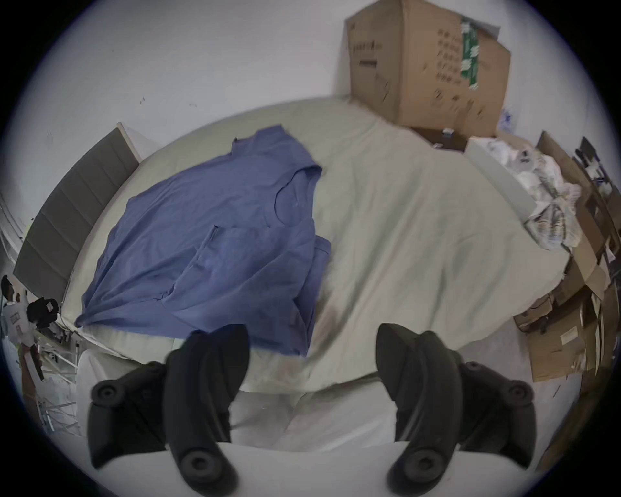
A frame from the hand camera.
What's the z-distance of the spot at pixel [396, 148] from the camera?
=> Estimated at 39 centimetres.
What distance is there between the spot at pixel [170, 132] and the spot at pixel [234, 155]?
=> Roughly 92 centimetres.
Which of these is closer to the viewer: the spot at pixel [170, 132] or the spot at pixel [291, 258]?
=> The closer one is the spot at pixel [291, 258].
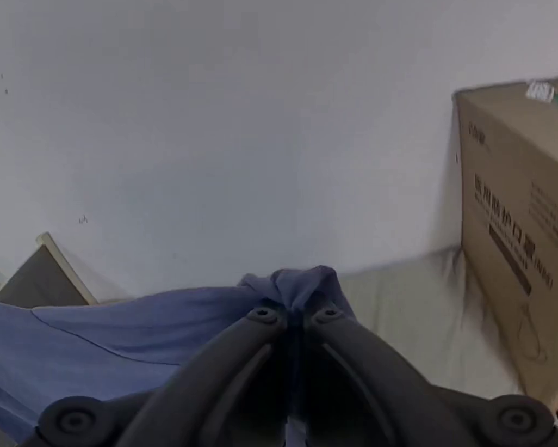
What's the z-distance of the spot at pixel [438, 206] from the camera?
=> Estimated at 84 centimetres.
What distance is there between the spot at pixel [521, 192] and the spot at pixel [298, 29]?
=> Roughly 58 centimetres.
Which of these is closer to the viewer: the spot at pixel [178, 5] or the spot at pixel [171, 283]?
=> The closer one is the spot at pixel [178, 5].
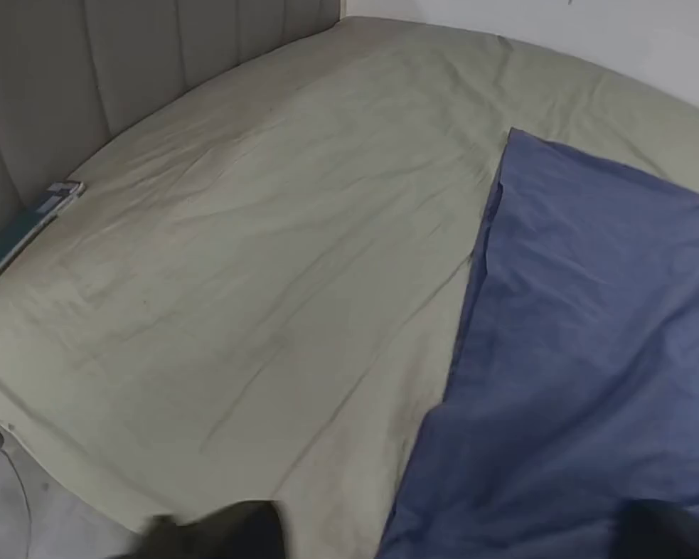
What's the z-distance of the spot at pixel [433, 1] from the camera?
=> Estimated at 93 centimetres.
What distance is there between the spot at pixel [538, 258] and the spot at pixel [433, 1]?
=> Roughly 97 centimetres.
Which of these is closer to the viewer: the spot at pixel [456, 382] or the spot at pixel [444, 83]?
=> The closer one is the spot at pixel [456, 382].
